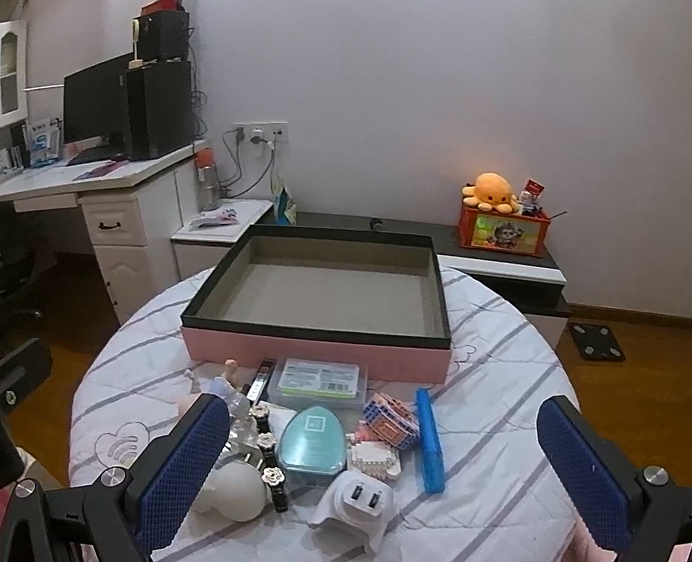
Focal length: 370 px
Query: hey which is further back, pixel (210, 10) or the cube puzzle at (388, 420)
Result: Pixel (210, 10)
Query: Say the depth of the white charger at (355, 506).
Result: Around 20.3 centimetres
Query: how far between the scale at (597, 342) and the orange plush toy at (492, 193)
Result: Around 90.1 centimetres
